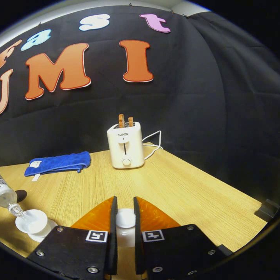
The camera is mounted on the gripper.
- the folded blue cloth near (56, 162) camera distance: 499 mm
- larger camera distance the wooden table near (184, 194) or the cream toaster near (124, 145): the cream toaster
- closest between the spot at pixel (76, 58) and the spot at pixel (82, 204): the spot at pixel (82, 204)
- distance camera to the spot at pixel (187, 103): 648 mm
